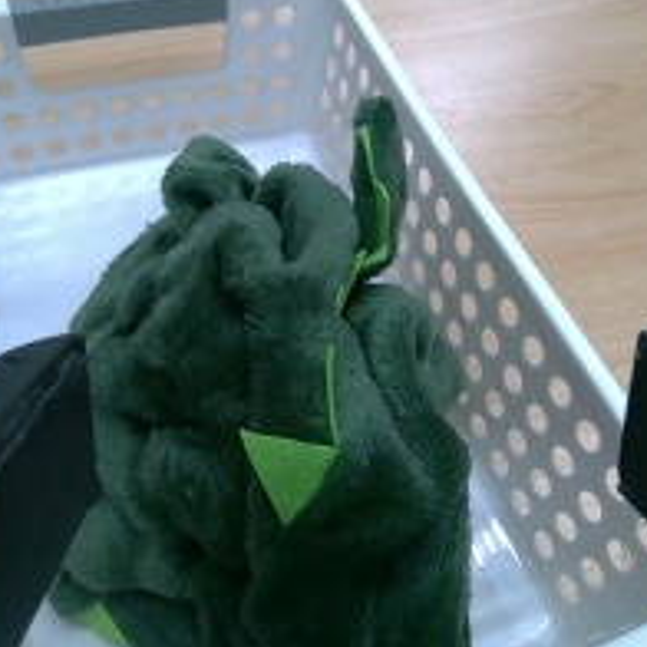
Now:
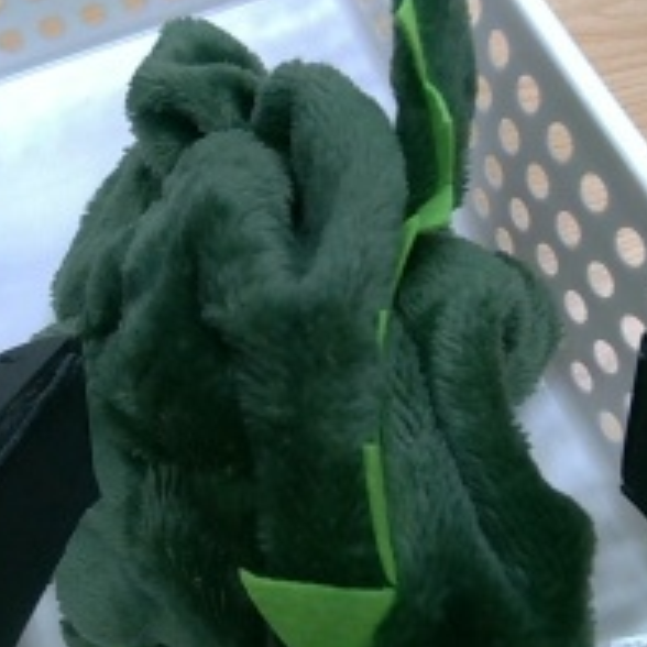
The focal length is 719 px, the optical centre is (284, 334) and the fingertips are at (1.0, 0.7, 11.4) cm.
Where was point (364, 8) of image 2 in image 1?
[329, 157]
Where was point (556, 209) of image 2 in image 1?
[461, 293]
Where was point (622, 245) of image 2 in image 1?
[503, 311]
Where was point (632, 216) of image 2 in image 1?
[508, 288]
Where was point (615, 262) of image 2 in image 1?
[499, 325]
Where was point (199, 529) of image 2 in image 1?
[195, 459]
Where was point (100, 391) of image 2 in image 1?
[130, 359]
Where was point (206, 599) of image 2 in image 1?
[194, 510]
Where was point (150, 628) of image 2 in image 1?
[133, 565]
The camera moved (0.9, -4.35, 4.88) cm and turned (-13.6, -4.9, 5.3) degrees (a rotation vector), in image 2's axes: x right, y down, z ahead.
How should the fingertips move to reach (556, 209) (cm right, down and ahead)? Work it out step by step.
Match in image 1: (461, 293)
Lens distortion: small
With the camera's turn undone = (461, 293) rotated by (13.6, 4.9, -5.3) degrees = (525, 92)
Parallax in y = 92 - 209 = -117 px
Pixels from centre = 92 - 334 = -242 px
Depth = (focal length * move down - pixels from centre * move ahead) / parallax = (719 * (-4.35) - (-242) * 4.88) / (-117) = (-3127.65 - (-1180.96)) / (-117) = -1946.69 / (-117) = 16.6 cm
Right of the camera = (x - centre x) * depth / focal length = (556 - 284) * 16.6 / 719 = 6.3 cm
Down from the camera = (y - centre y) * depth / focal length = (209 - 334) * 16.6 / 719 = -2.9 cm
Offset = (right, down, depth) - fingertips = (6.3, -2.9, 16.6) - (1.0, 0.7, 11.4) = (5.3, -3.6, 5.2) cm
Between the fingers? no
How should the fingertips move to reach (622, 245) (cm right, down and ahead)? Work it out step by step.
Match in image 1: (503, 311)
Lens distortion: small
With the camera's turn undone = (503, 311) rotated by (13.6, 4.9, -5.3) degrees = (571, 107)
Parallax in y = 107 - 245 = -138 px
Pixels from centre = 107 - 334 = -227 px
Depth = (focal length * move down - pixels from centre * move ahead) / parallax = (719 * (-4.35) - (-227) * 4.88) / (-138) = (-3127.65 - (-1107.76)) / (-138) = -2019.89 / (-138) = 14.6 cm
Right of the camera = (x - centre x) * depth / focal length = (622 - 284) * 14.6 / 719 = 6.9 cm
Down from the camera = (y - centre y) * depth / focal length = (245 - 334) * 14.6 / 719 = -1.8 cm
Offset = (right, down, depth) - fingertips = (6.9, -1.8, 14.6) - (1.0, 0.7, 11.4) = (5.9, -2.5, 3.2) cm
Between the fingers? no
